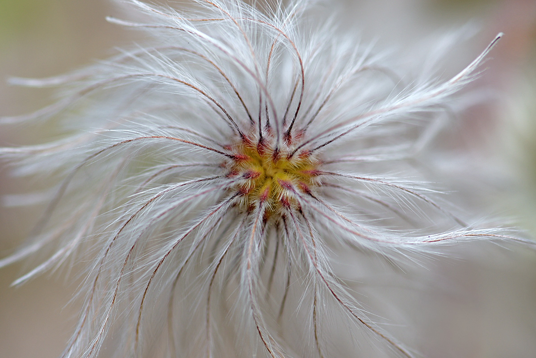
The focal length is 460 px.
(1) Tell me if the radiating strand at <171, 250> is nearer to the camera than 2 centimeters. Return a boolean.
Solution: False
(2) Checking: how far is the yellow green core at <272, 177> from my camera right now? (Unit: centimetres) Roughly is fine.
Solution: I'd say 4 centimeters.
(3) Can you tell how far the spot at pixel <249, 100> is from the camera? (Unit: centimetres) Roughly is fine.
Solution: Close to 5 centimeters.
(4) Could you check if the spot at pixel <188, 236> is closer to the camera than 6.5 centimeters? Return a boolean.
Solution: True
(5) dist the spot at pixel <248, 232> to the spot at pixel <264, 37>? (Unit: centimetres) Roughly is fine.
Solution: 2 centimeters or so.
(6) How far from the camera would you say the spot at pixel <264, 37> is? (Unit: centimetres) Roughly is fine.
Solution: I'd say 5 centimeters.
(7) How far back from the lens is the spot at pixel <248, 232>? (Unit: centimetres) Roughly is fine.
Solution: That's 4 centimeters.
